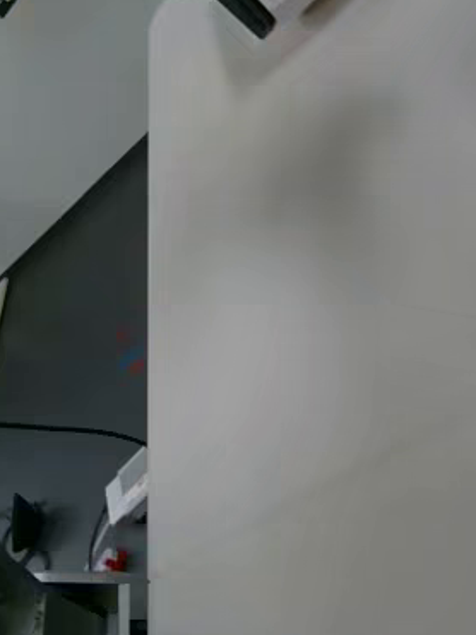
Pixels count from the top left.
Let me know the depth of point (220,334). I need it in cm. 52.2 centimetres.
Which one is closer to the lens, point (387,632) or point (341,344), in this image? Point (387,632).
Point (404,182) or point (115,216), which one's closer? Point (404,182).
Which is the more faraway one, point (317,606) or point (41,36)? Point (41,36).
how far point (387,632) from point (115,216)
I need it in cm. 248.9 centimetres.
